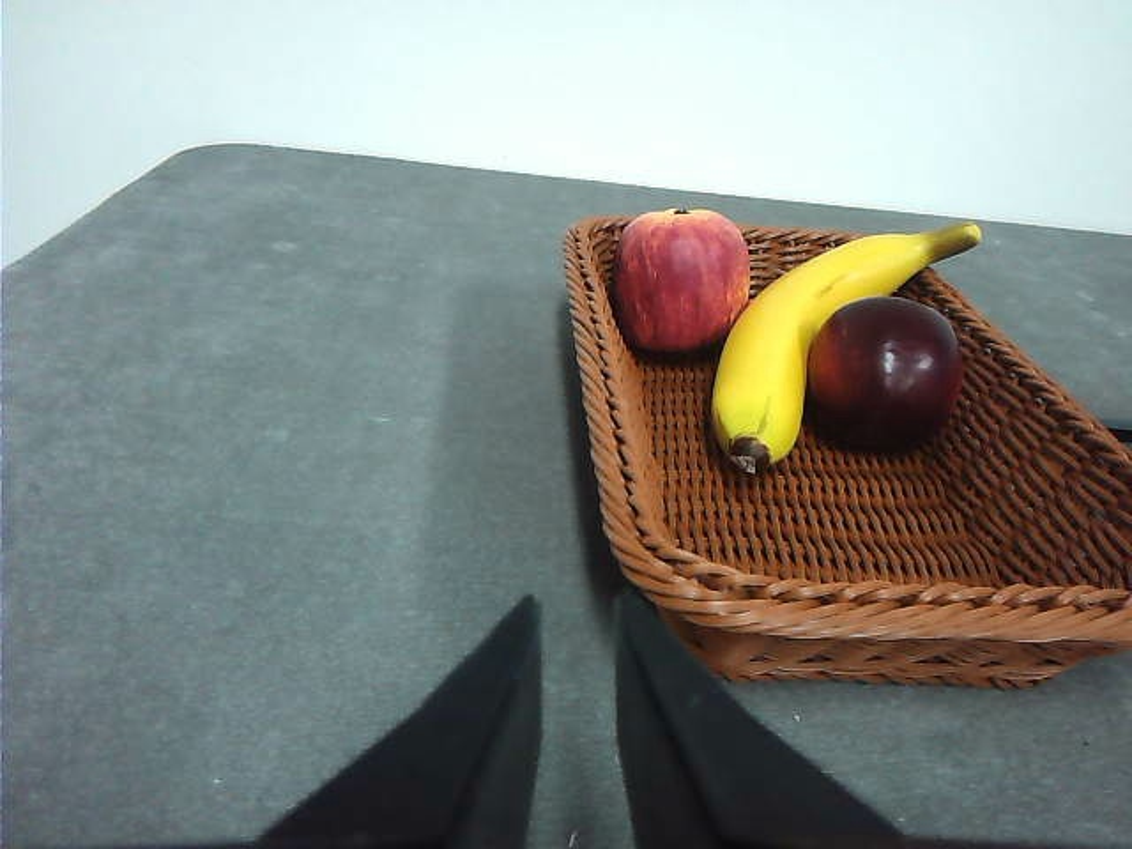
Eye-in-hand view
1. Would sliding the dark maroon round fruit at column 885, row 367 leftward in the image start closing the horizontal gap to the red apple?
Yes
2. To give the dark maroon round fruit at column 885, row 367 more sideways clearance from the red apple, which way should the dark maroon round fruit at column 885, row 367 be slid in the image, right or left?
Right
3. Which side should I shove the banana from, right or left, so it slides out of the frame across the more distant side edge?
Right
